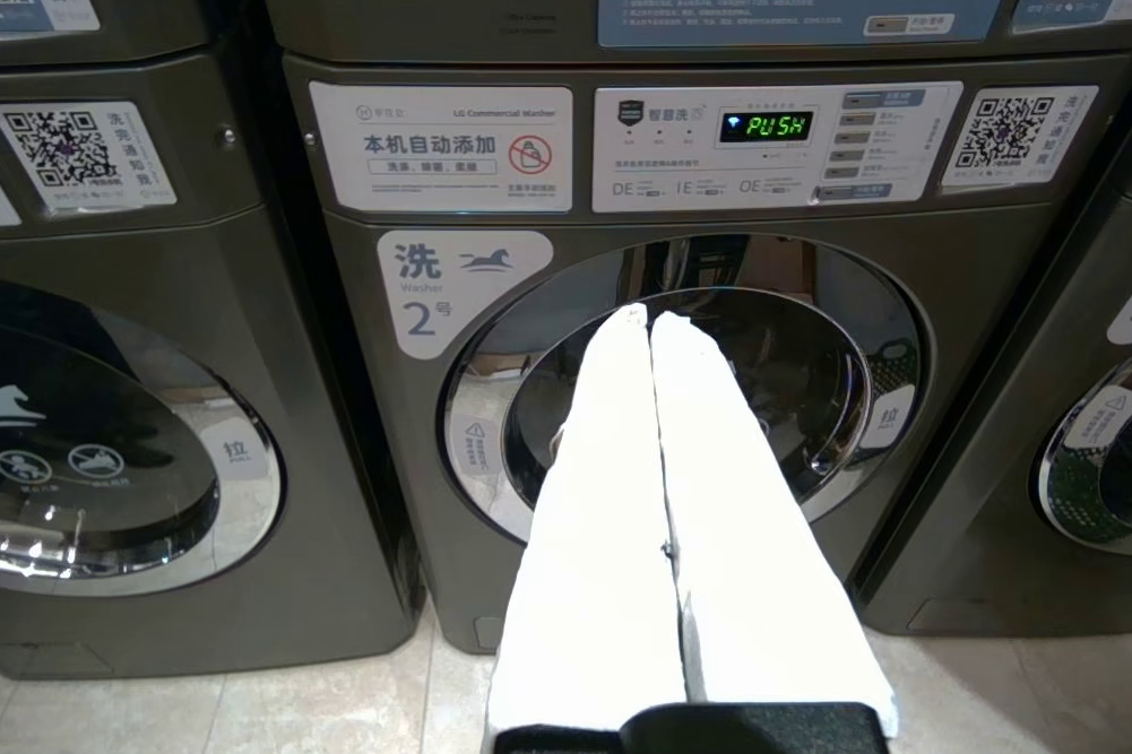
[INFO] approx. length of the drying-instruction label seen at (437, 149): 19 cm
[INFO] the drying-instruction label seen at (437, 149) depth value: 56 cm
